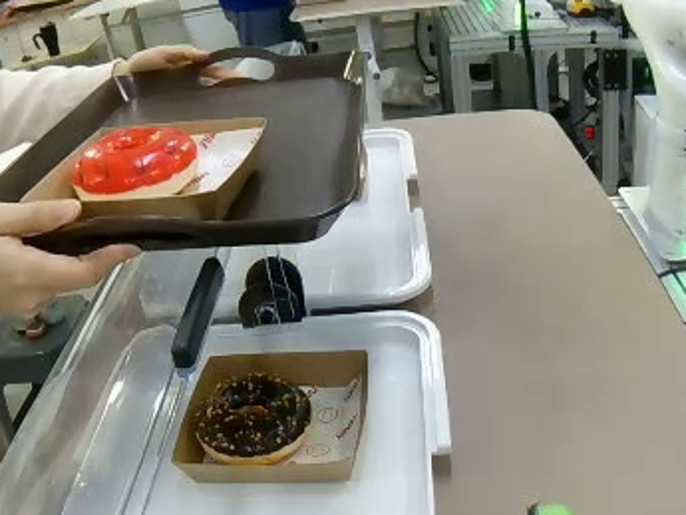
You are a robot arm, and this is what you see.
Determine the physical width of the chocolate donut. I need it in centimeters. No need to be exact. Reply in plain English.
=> I'd say 9 centimeters.
